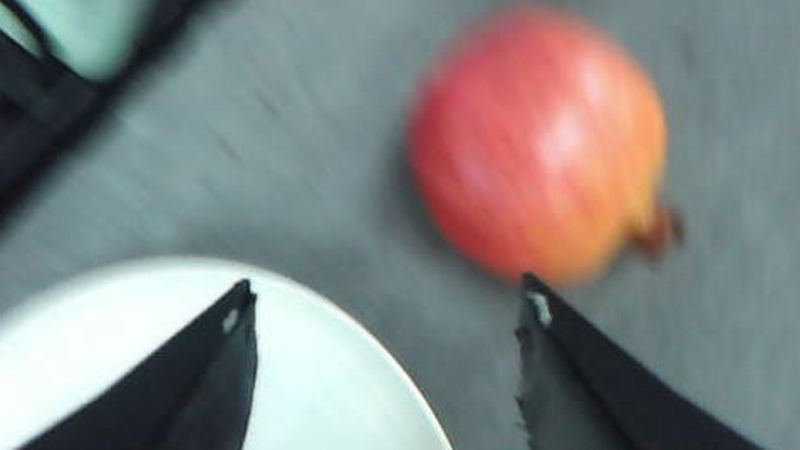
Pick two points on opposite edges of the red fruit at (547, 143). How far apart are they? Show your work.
True size ≈ 7.4 cm
Edges: (424, 194), (657, 99)
Size in the image = sqrt((657 - 424)^2 + (194 - 99)^2) = 252 px
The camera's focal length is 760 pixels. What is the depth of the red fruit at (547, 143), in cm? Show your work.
Depth = focal length * true size / size in the image = 760 * 7.4 / 252 = 22.3 cm
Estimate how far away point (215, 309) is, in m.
0.114
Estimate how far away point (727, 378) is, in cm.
23.6
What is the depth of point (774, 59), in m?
0.279
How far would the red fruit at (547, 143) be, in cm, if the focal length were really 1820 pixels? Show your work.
Depth = focal length * true size / size in the image = 1820 * 7.4 / 252 = 53.4 cm
